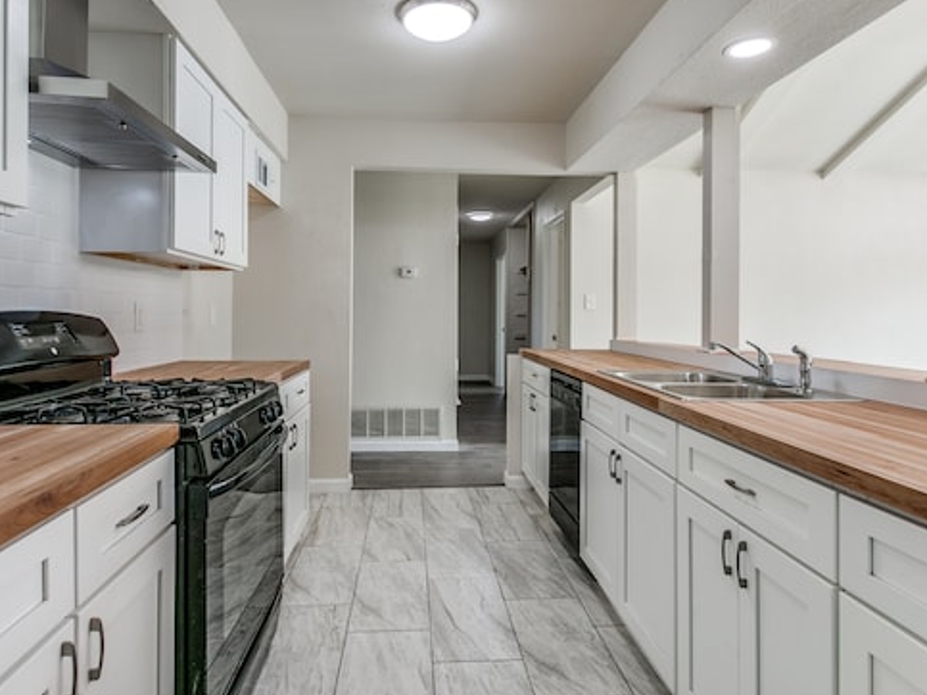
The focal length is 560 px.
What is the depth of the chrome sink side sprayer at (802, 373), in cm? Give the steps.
Opposite edges: (798, 345), (806, 396)
Physical span ≈ 16.3 cm
Span in the image = √((806 − 798)² + (396 − 345)²) = 52 px
Depth = focal length × physical span ÷ span in the image = 560 × 16.3 ÷ 52 = 175.5 cm
